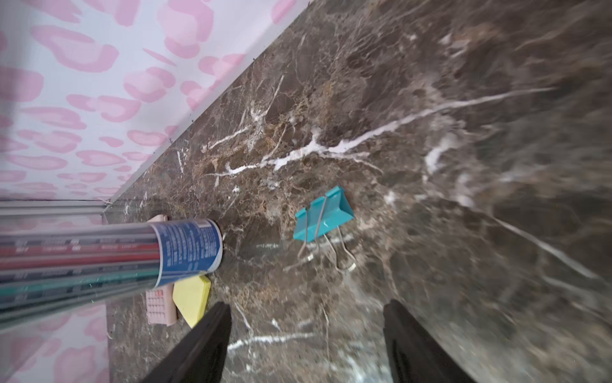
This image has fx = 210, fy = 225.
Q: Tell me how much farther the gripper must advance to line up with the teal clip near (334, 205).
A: 8.0 cm from the fingertips.
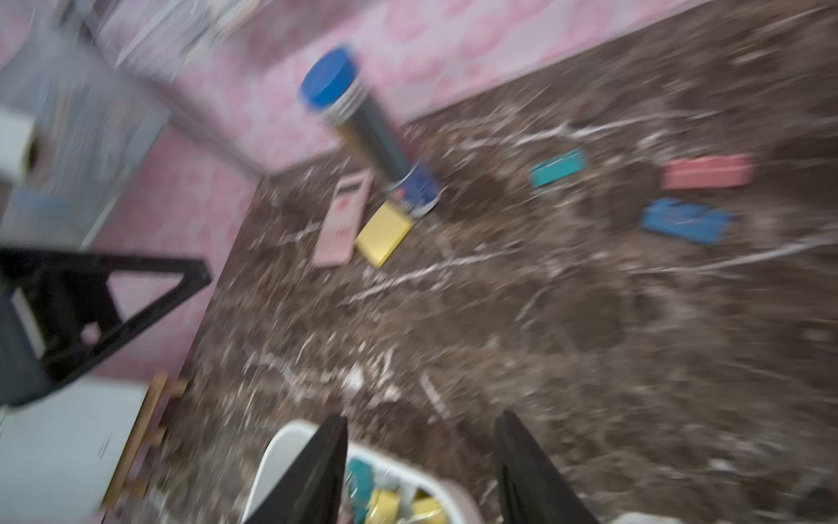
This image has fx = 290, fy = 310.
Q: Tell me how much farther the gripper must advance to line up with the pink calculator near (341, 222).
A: 41.0 cm from the fingertips.
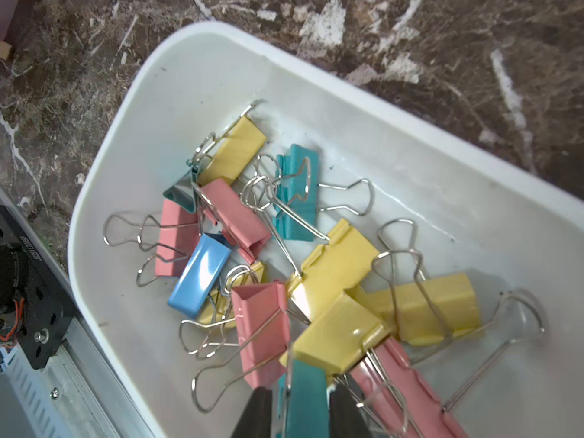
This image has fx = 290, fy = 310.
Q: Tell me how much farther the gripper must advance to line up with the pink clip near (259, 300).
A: 5.2 cm from the fingertips.
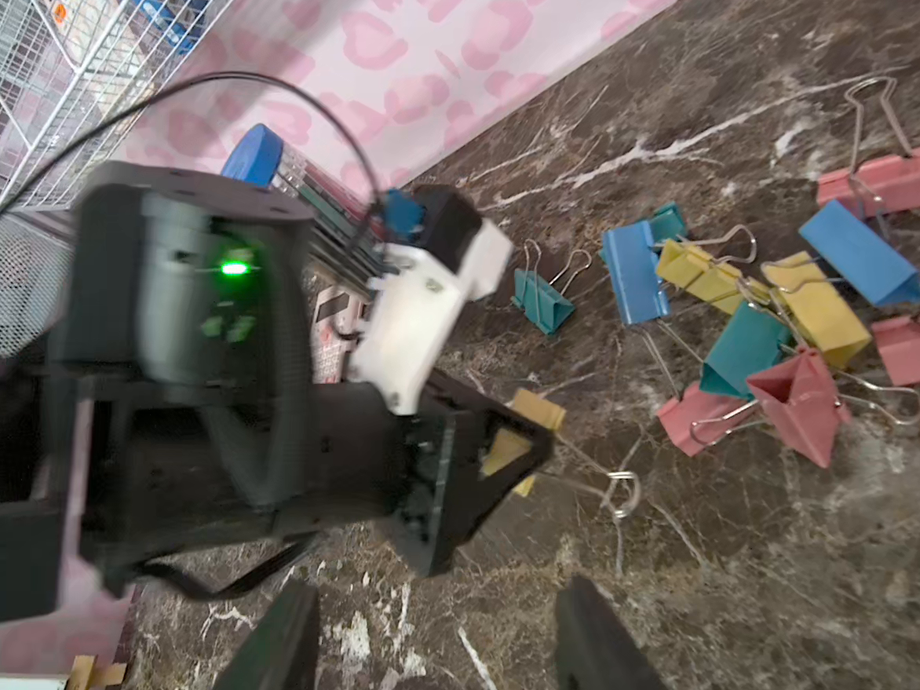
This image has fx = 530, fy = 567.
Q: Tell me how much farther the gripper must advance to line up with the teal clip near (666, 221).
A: 25.1 cm from the fingertips.
